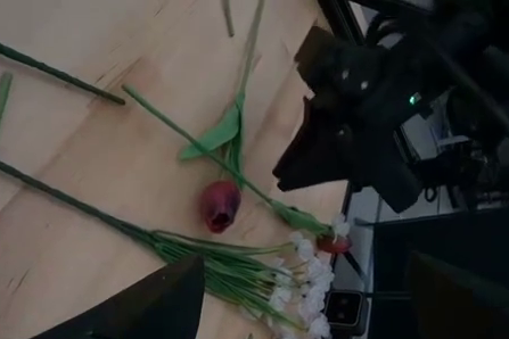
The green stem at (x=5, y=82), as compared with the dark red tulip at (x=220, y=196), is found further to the left in the image.
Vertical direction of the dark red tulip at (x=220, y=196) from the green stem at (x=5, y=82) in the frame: down
